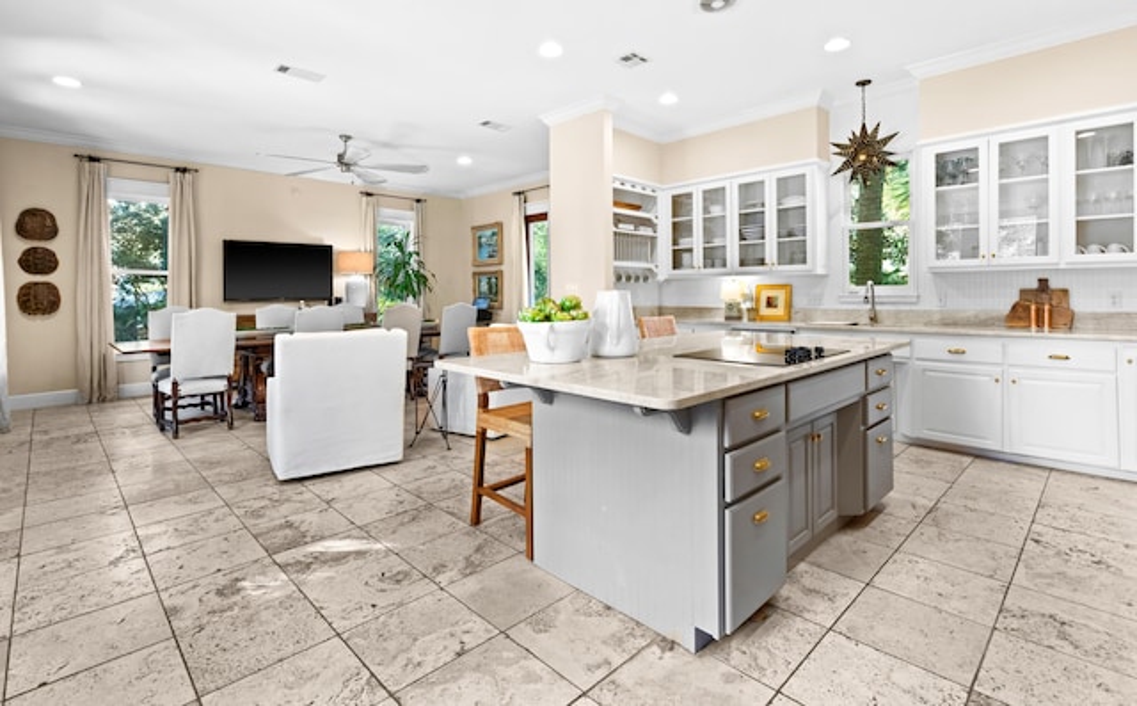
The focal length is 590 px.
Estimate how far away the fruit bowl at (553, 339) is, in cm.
217.4
